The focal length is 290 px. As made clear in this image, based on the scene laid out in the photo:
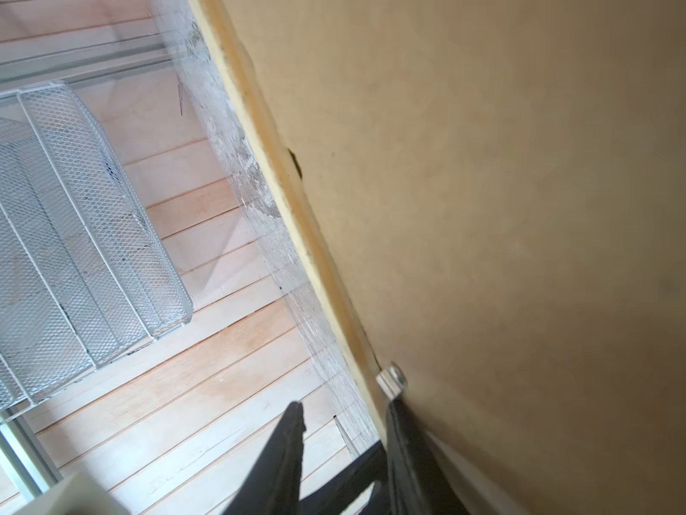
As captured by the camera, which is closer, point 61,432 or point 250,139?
point 250,139

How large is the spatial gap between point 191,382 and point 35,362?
0.216m

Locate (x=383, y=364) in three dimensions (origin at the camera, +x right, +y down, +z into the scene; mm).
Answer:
(14, 34, 98)

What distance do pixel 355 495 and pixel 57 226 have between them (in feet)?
1.830

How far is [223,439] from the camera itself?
0.559m

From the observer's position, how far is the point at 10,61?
405mm

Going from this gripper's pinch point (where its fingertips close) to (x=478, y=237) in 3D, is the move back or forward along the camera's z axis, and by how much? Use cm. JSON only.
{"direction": "back", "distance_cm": 5.2}

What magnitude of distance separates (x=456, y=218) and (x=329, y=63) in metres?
0.035

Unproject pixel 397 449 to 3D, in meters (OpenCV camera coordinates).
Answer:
(0.014, 0.047, 0.076)

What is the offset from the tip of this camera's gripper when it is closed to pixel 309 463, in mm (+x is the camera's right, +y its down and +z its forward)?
(-71, 360, 524)

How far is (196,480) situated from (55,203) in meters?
0.502

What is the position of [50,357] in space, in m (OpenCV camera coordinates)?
(-0.440, 0.141, 0.439)

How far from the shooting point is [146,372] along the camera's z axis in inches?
20.12

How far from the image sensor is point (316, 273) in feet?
0.317

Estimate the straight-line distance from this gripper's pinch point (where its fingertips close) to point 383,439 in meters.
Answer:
0.026

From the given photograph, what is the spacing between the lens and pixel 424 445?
0.072 meters

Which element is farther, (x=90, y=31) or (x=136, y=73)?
(x=136, y=73)

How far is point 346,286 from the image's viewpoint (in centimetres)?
9.8

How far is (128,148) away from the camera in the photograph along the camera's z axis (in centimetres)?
48.5

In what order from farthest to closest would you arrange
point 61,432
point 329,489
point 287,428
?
point 61,432, point 329,489, point 287,428

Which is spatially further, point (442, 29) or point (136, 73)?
point (136, 73)

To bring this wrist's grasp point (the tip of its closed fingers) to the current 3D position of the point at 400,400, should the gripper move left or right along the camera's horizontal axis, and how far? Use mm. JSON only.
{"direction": "right", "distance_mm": 18}

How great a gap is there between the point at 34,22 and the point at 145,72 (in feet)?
0.441

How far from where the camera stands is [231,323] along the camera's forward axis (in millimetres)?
557

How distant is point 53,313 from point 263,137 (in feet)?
1.841

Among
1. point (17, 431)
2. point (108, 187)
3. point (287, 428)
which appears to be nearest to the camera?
point (287, 428)

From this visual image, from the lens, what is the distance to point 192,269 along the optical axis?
1.736 ft
